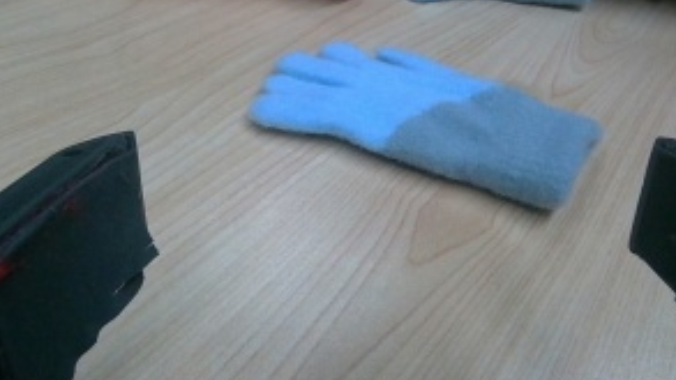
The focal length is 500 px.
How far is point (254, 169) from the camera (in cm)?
18.6
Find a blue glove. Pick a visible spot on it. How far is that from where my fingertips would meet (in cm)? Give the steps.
Where the fingertips would meet: pixel (384, 169), depth: about 11.4 cm
Blue glove: pixel (444, 120), depth: about 19.5 cm
Ahead = object depth - fingertip depth = 19.5 - 11.4 = 8.1 cm
Right of the fingertips: about 3.0 cm
Down from the fingertips: about -1.4 cm
Distance = sqrt(ahead^2 + right^2 + down^2) = sqrt(8.1^2 + 3.0^2 + (-1.4)^2) = 8.8 cm
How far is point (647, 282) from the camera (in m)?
0.16
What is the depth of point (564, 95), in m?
0.24
